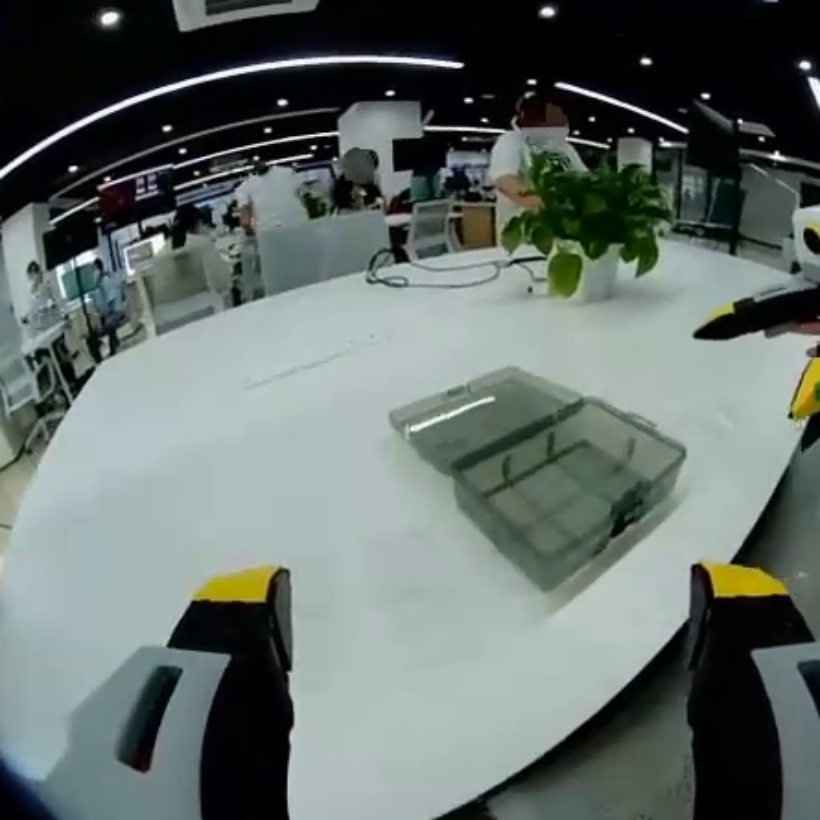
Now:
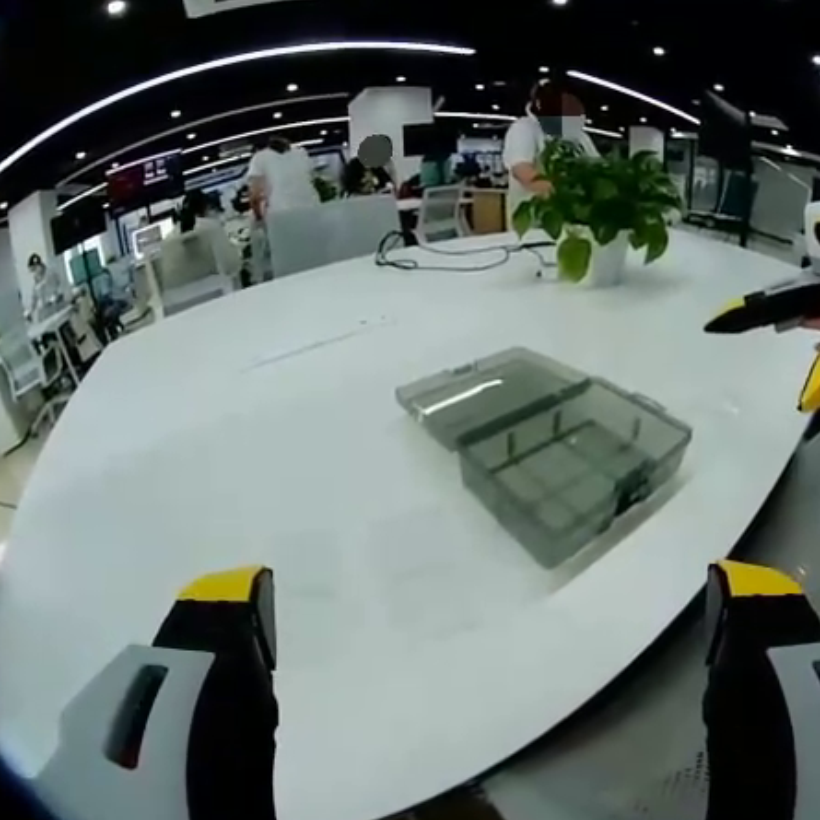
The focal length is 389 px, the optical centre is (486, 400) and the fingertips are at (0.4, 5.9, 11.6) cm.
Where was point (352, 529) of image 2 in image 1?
[348, 552]
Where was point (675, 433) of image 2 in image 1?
[669, 453]
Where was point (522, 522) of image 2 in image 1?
[515, 546]
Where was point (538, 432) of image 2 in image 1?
[533, 454]
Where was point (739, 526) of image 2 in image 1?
[736, 541]
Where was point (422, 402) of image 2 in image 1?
[414, 423]
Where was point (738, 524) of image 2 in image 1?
[734, 539]
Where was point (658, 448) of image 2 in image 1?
[653, 468]
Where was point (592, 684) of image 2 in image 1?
[595, 704]
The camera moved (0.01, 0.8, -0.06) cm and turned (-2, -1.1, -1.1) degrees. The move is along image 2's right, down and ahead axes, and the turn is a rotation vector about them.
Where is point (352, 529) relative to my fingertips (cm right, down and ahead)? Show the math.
Match in image 1: (348, 552)
Lens distortion: too large to triangulate
Estimated depth: about 27.2 cm
Right of the camera: about -10.2 cm
Down from the camera: about 9.8 cm
From the fingertips = (right, down, depth) - fingertips = (-10.2, 9.8, 27.2) - (0.4, 5.9, 11.6) = (-10.6, 3.9, 15.6) cm
If I closed now, would that point be between the fingertips? no
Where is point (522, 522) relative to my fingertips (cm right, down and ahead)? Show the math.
Match in image 1: (515, 546)
Lens distortion: too large to triangulate
Estimated depth: about 23.9 cm
Right of the camera: about 2.3 cm
Down from the camera: about 7.8 cm
From the fingertips = (right, down, depth) - fingertips = (2.3, 7.8, 23.9) - (0.4, 5.9, 11.6) = (1.9, 1.9, 12.3) cm
If I closed now, would that point be between the fingertips? no
